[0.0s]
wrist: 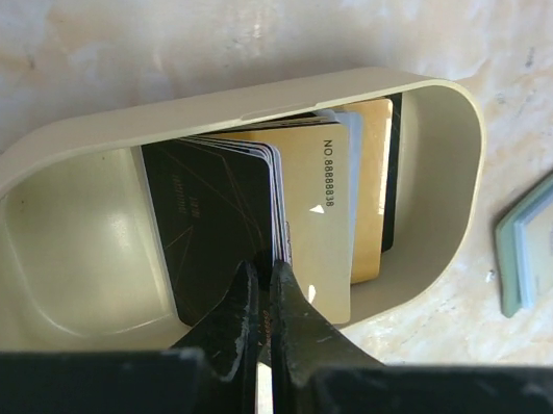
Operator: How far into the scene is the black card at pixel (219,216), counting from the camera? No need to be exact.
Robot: Around 150 millimeters.
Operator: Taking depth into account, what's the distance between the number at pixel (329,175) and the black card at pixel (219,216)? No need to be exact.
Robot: Around 43 millimeters.
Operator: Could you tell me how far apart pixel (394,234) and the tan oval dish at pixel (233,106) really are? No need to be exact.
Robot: Around 117 millimeters.
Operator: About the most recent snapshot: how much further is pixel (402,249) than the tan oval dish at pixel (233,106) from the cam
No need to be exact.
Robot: Around 76 millimeters.
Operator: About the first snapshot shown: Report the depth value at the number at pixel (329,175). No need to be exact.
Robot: Around 162 millimeters.
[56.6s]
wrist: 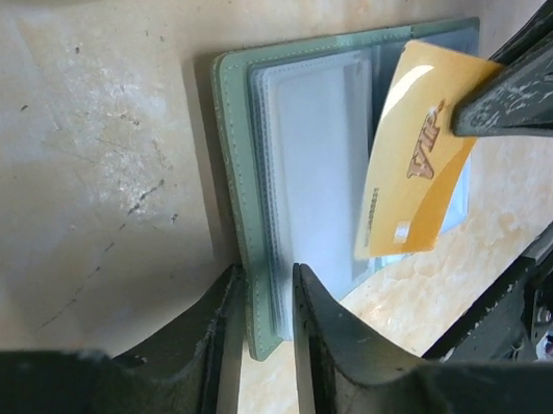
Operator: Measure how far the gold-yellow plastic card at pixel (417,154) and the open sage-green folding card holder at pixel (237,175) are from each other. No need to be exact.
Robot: Around 83 millimeters.
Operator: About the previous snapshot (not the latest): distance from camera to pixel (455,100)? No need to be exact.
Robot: Around 183 millimeters.
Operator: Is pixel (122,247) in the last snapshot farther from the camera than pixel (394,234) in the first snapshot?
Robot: Nope.
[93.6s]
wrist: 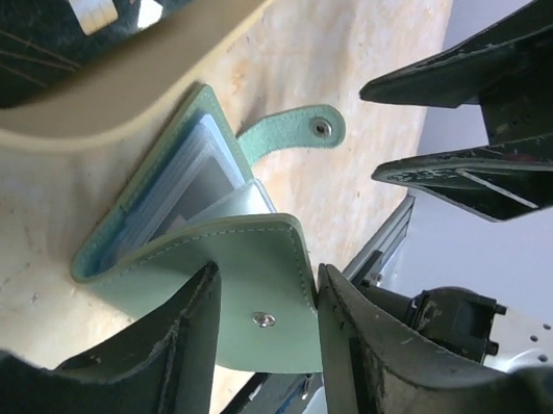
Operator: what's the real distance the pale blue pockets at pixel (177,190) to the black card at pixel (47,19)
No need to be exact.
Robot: Around 90 millimeters.
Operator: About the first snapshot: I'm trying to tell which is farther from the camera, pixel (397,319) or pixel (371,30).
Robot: Pixel (397,319).
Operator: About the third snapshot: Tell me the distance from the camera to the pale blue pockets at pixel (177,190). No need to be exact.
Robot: Around 170 millimeters.
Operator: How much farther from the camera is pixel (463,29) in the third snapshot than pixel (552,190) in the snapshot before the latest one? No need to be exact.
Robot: 287 millimeters.
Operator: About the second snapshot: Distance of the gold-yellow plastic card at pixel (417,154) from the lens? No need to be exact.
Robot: Around 181 millimeters.
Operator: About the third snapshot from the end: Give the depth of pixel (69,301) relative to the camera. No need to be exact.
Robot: Around 170 millimeters.
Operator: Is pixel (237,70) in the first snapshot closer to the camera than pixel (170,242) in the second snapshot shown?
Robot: Nope.
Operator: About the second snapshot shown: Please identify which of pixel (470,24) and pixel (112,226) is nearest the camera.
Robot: Pixel (112,226).
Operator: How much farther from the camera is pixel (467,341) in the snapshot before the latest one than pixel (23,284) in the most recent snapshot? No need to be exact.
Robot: 182 millimeters.
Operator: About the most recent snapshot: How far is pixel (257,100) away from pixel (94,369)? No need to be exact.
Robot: Around 170 millimeters.
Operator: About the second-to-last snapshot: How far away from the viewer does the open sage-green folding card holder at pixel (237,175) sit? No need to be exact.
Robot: Around 136 millimeters.
